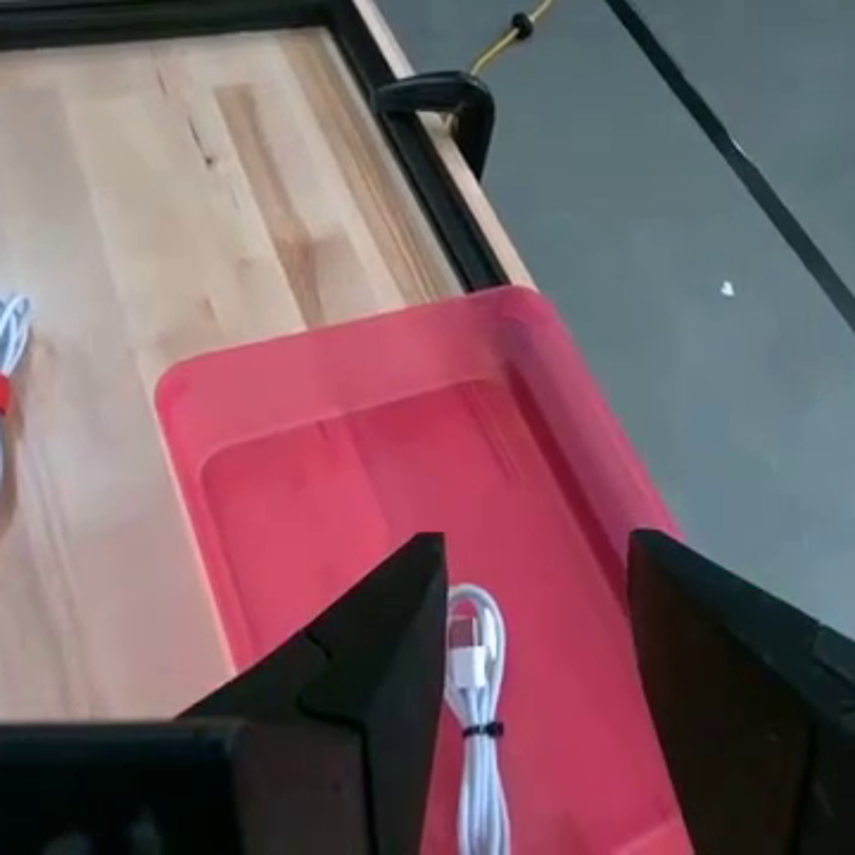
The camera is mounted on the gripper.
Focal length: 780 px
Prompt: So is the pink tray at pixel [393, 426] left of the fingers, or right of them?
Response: left

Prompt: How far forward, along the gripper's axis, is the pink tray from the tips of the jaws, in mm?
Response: ~281 millimeters

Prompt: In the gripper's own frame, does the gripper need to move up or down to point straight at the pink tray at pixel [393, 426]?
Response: down

